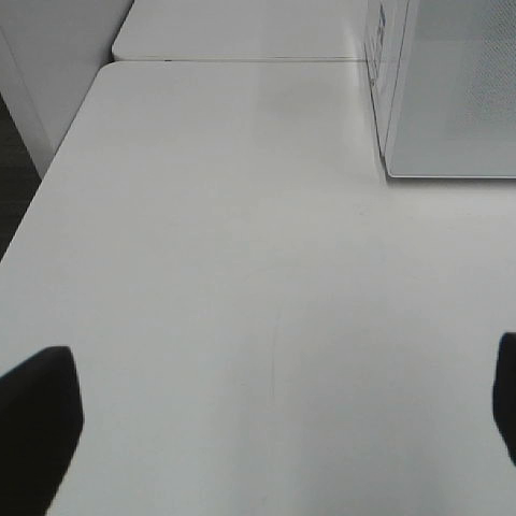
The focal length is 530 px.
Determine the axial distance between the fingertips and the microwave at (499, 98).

357 mm

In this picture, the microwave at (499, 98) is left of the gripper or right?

right

